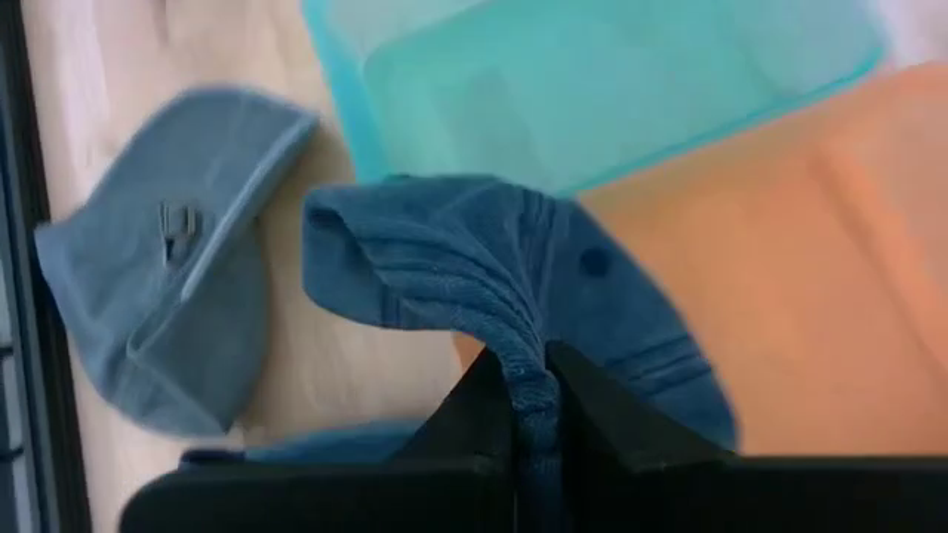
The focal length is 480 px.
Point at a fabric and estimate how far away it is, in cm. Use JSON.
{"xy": [150, 259], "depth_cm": 30.9}
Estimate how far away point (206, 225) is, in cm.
31.8
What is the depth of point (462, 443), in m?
0.062
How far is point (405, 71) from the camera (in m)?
0.331
